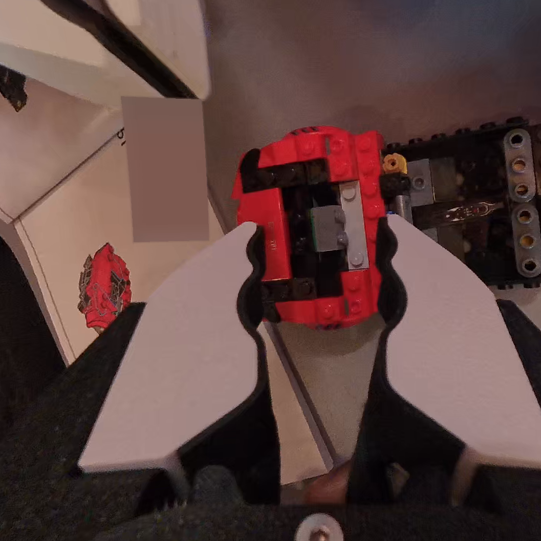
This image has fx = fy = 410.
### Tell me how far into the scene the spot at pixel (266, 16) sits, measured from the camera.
~0.170 metres

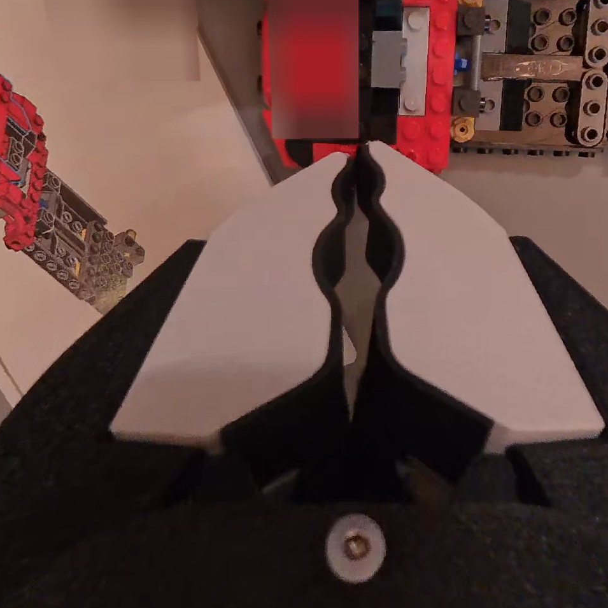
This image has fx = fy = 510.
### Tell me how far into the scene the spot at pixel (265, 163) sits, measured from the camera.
~0.172 metres

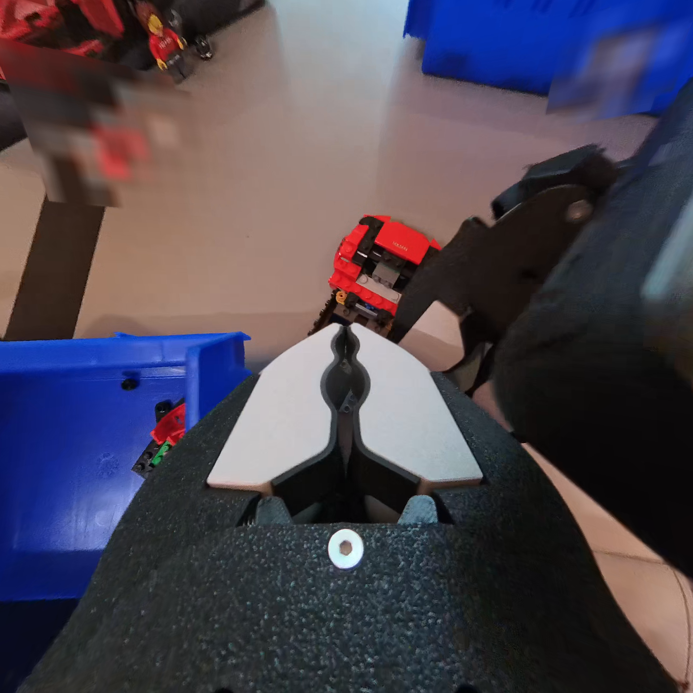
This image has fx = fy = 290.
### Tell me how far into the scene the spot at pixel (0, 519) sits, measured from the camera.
~0.181 metres

